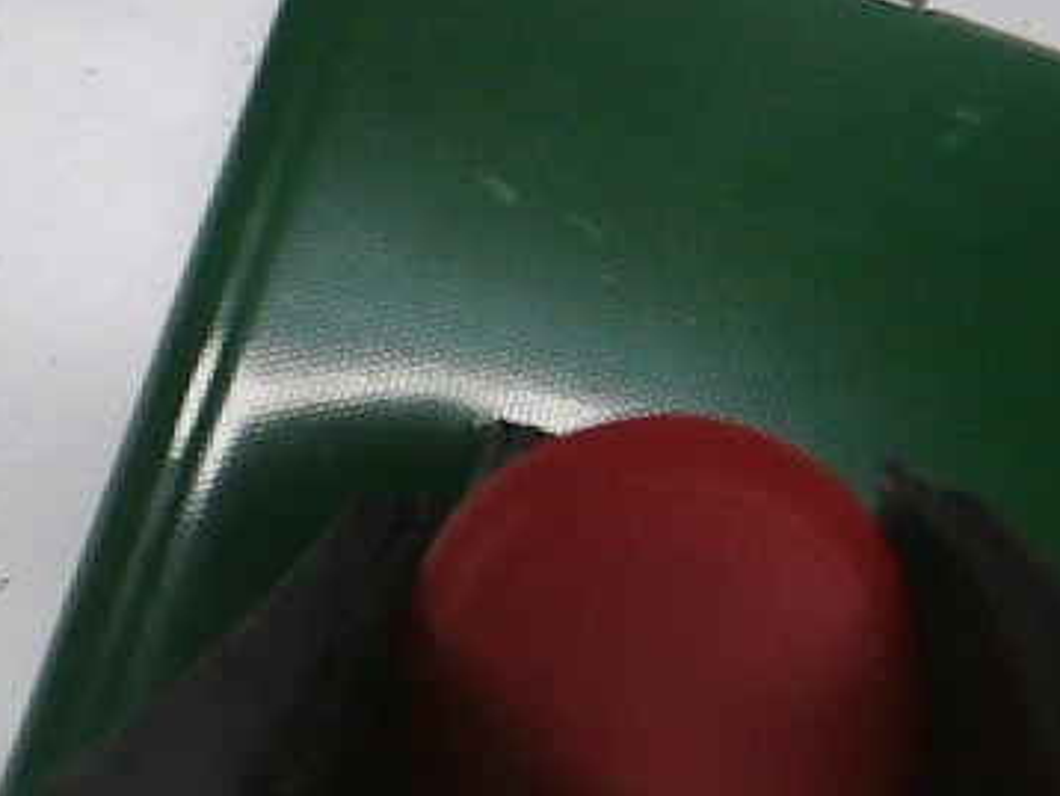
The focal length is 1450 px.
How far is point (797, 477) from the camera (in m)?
0.11
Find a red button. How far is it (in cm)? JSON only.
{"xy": [658, 717], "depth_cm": 10.4}
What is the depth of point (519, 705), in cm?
10.5
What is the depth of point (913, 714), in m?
0.11
